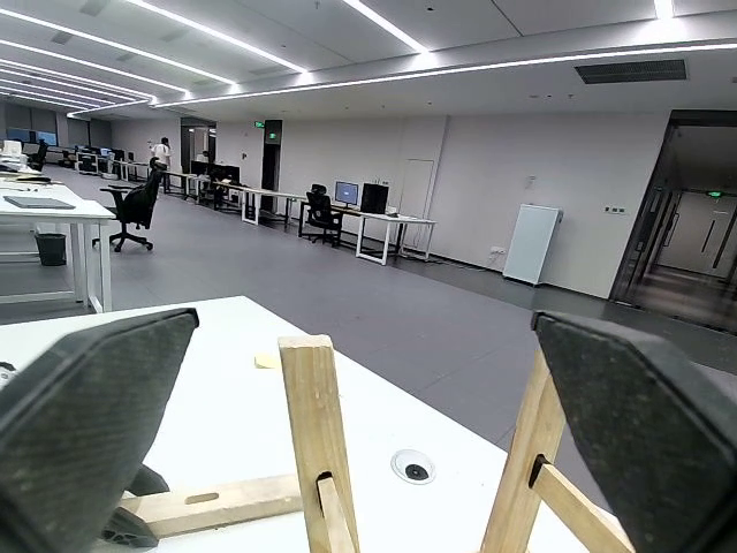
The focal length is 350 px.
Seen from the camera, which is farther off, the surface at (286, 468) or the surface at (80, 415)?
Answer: surface at (286, 468)
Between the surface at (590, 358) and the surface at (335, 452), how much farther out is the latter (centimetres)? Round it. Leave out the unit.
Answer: 12
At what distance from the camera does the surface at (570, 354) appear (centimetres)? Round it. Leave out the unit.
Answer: 8
